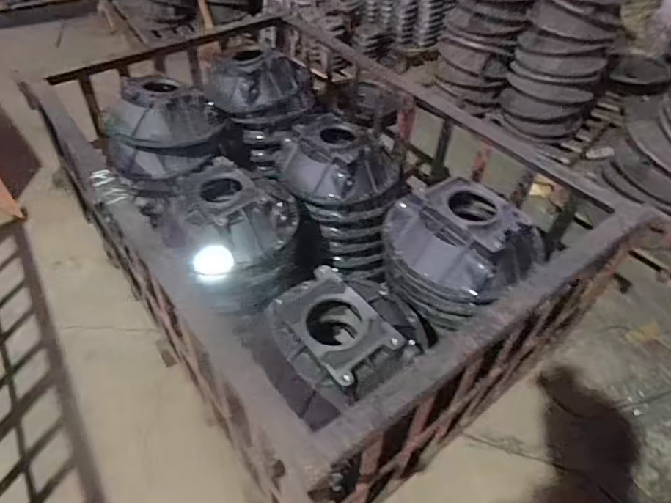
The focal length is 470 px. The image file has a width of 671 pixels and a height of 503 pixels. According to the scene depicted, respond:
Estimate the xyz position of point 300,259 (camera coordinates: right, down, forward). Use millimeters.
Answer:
(-126, 27, 1655)

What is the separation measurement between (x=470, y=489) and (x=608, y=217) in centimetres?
79.2

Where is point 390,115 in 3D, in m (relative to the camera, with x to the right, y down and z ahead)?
(0.199, -0.498, 1.718)

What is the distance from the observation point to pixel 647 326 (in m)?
1.520

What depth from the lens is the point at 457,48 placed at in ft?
7.418

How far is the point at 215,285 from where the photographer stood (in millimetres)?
1204

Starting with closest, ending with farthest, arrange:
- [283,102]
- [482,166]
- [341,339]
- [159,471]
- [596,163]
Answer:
[341,339], [159,471], [482,166], [283,102], [596,163]

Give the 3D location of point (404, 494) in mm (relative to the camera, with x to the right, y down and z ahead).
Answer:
(177, 627, 1215)

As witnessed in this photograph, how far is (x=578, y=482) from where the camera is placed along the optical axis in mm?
1307

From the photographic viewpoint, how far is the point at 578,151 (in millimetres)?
2175

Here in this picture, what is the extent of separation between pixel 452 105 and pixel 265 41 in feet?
3.805

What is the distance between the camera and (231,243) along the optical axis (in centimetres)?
117.0

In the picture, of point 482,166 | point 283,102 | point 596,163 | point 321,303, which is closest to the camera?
point 321,303

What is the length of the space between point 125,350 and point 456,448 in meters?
1.055

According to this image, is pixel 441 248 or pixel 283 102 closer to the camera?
pixel 441 248

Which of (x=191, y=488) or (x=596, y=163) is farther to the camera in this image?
(x=596, y=163)

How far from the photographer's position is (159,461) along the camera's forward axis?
128.7 centimetres

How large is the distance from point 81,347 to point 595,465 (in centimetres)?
161.5

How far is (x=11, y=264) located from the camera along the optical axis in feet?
5.739

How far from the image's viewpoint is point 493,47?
216.4 cm

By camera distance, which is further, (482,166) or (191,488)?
(482,166)

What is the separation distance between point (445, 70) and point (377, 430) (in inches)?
81.80

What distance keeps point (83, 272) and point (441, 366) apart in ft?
5.021
